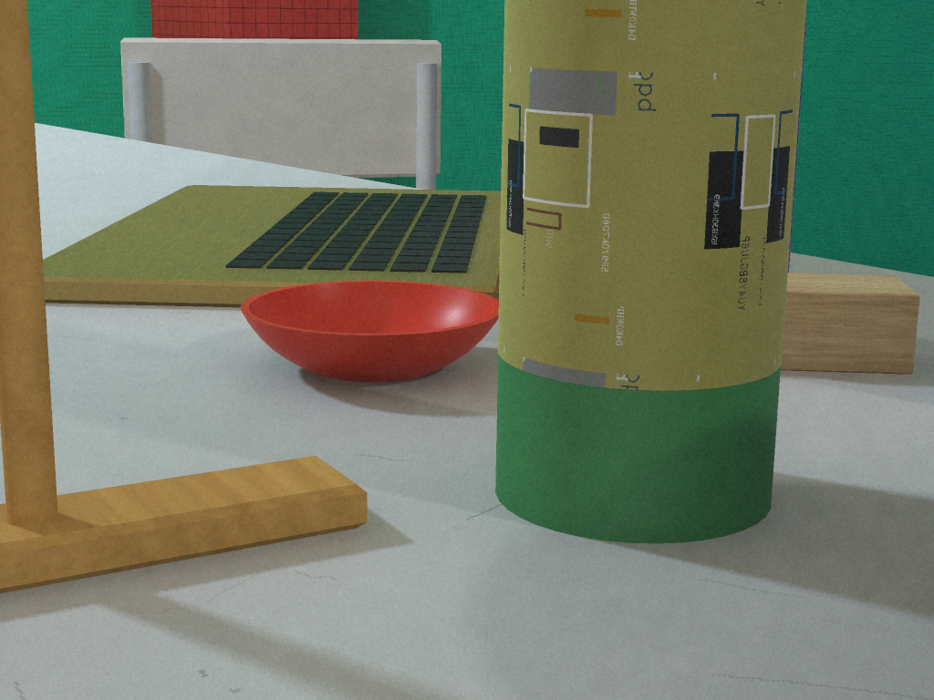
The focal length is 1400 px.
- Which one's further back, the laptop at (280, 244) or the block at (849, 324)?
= laptop
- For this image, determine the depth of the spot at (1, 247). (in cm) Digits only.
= 31
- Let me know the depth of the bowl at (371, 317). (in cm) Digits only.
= 55
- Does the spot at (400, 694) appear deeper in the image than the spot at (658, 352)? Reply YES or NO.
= NO.
